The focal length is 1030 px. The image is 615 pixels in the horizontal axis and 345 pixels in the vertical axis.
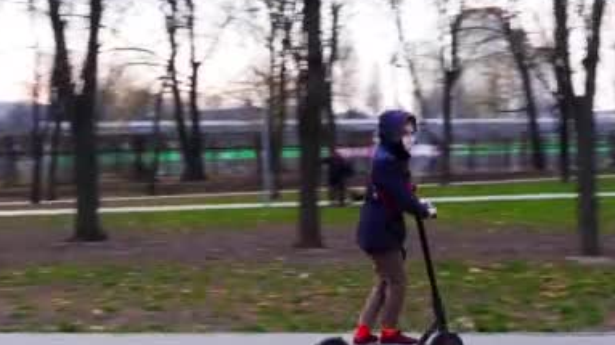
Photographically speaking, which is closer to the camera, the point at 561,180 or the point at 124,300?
the point at 124,300

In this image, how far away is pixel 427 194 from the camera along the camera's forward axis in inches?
1349

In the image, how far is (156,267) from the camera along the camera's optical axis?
44.1ft

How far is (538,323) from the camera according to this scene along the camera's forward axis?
29.7 feet

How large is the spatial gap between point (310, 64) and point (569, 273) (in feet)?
17.0

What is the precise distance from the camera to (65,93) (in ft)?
58.8

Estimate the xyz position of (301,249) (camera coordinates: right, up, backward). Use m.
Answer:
(-0.10, -1.15, -15.29)

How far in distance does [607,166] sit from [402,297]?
48411mm

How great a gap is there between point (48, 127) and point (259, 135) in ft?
32.8

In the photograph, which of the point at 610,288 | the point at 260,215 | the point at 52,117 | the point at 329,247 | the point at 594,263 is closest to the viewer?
the point at 610,288

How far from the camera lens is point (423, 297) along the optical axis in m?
10.5

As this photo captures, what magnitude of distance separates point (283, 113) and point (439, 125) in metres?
30.3

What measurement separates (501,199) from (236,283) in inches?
696

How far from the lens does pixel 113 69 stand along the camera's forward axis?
30.4 m

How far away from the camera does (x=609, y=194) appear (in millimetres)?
30283

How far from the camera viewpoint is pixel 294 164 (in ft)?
172

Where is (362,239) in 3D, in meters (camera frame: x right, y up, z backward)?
(0.38, -0.47, -7.24)

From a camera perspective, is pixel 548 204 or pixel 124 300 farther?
pixel 548 204

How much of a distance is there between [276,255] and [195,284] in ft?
10.0

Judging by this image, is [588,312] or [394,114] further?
[588,312]

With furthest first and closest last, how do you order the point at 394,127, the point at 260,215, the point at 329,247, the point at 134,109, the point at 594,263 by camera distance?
the point at 134,109
the point at 260,215
the point at 329,247
the point at 594,263
the point at 394,127

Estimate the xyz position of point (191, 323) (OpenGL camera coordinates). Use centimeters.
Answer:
(-105, -138, -937)

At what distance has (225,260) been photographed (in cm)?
1411
